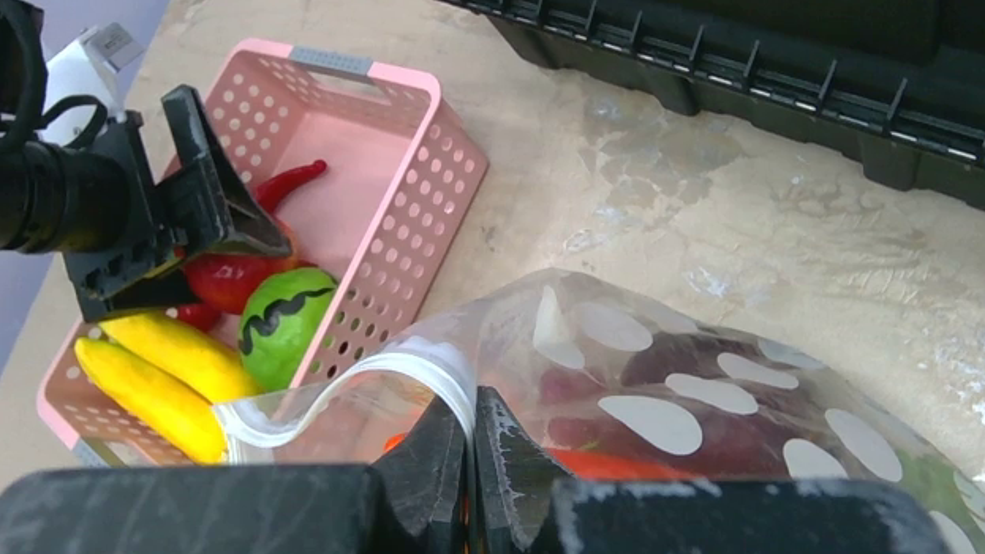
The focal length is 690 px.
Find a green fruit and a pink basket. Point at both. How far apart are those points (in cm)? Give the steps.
Green fruit: pixel (293, 296), depth ≈ 39.7 cm
Pink basket: pixel (302, 103), depth ≈ 55.1 cm
Difference in the image plane ≈ 14.4 cm
Depth difference = 55.1 - 39.7 = 15.4 cm
Straight-line distance = √(difference in the image plane² + depth difference²) = √(14.4² + 15.4²) = 21.1 cm
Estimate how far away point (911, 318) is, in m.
0.32
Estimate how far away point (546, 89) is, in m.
0.47
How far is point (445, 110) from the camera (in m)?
0.40
